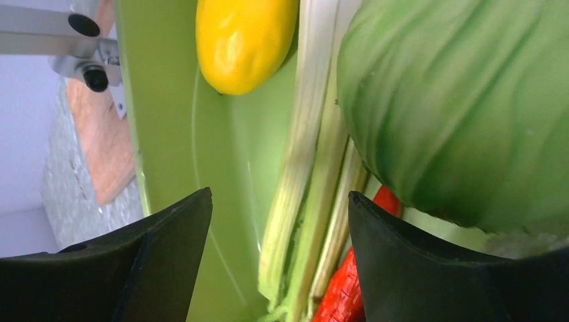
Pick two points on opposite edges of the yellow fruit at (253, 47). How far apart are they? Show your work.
Real size ~ 5.9 cm
Edges: (196, 47), (290, 47)
Size in the image = 290 - 196 = 94 px
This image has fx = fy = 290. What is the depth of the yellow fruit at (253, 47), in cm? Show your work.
Distance from the camera = focal length * real size / size in the image = 290 * 5.9 / 94 = 18.2 cm
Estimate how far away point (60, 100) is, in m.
0.569
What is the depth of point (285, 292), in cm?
21.0
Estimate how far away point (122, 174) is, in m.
0.401
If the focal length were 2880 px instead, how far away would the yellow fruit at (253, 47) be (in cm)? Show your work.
Distance from the camera = focal length * real size / size in the image = 2880 * 5.9 / 94 = 180.8 cm
